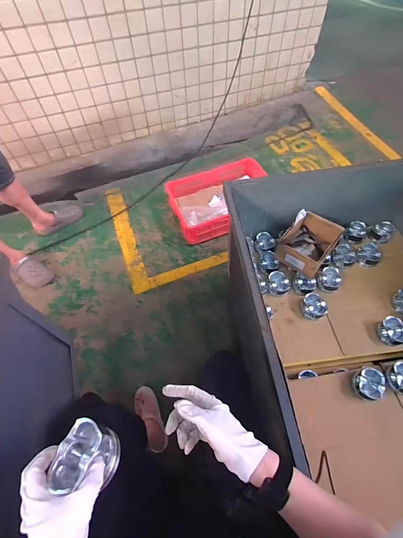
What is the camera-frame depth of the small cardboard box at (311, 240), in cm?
96.0
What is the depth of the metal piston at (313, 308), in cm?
90.7
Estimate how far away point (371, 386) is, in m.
0.73
